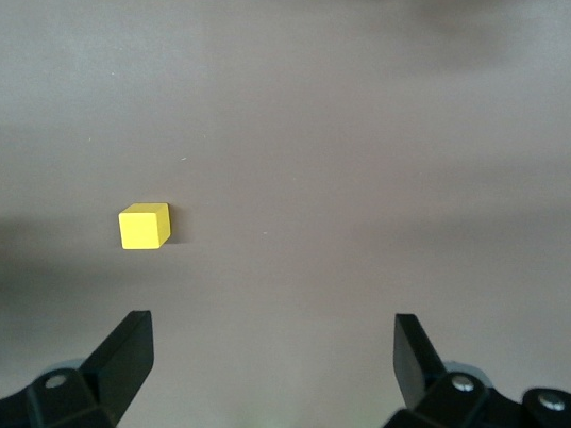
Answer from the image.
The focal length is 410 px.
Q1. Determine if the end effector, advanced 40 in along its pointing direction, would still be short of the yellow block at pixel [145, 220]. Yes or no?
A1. No.

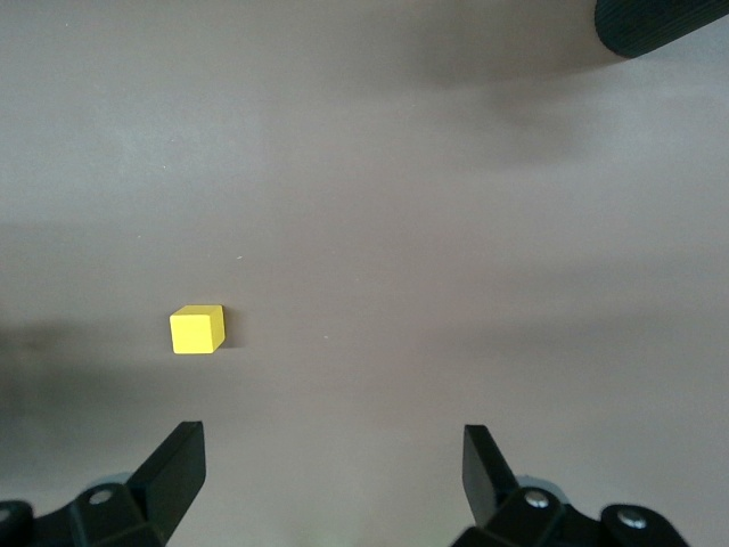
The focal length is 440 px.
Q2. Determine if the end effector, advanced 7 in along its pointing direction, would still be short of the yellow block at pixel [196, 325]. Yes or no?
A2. Yes.

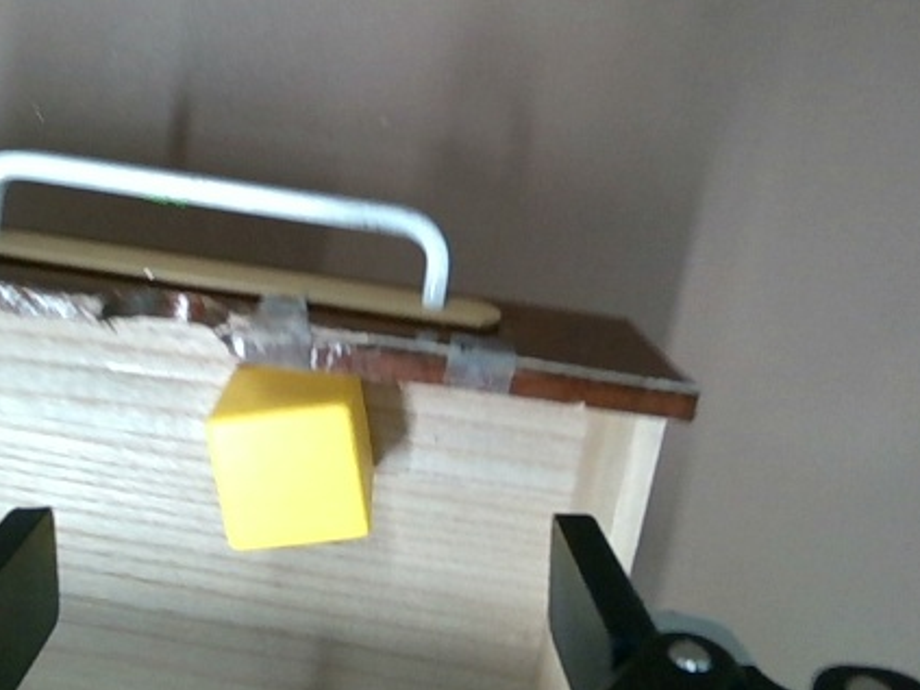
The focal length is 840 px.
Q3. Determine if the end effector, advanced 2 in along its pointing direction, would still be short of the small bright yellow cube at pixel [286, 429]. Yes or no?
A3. Yes.

